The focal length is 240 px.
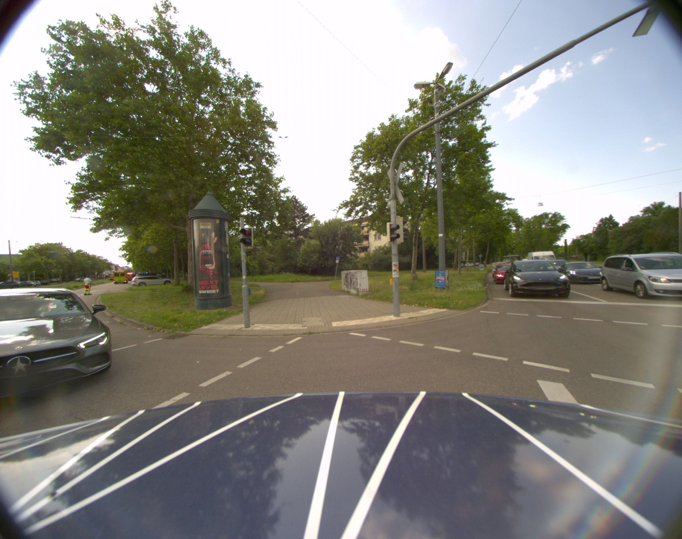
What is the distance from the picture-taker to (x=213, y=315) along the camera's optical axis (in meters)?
9.32

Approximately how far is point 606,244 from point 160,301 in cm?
9777

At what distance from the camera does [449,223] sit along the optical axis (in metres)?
21.0

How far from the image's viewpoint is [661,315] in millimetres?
6631

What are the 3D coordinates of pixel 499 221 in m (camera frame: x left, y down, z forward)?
(-24.05, -7.79, 36.59)

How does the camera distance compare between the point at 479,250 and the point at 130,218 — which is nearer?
the point at 130,218

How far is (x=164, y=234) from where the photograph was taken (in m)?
32.1

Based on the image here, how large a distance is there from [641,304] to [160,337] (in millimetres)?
15699

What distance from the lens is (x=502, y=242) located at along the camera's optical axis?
57.3 metres

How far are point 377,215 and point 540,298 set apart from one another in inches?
412

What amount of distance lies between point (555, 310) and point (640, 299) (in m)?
3.60

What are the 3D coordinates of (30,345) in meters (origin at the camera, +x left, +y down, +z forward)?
(4.15, 0.97, 3.19)

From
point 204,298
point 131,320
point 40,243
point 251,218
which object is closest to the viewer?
point 131,320

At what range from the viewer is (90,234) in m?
18.7

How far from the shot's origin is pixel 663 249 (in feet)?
136

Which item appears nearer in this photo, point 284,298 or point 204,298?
point 204,298

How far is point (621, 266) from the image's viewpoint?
9820 mm

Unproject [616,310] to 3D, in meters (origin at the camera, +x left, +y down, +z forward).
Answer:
(-8.72, 1.22, 7.60)

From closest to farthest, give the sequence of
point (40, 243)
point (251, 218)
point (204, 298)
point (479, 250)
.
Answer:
1. point (204, 298)
2. point (251, 218)
3. point (479, 250)
4. point (40, 243)

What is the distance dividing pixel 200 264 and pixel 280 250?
93.8 ft

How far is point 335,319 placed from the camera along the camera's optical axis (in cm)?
811

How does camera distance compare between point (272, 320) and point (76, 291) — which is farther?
point (76, 291)

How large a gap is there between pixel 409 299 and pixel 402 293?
2.44 metres
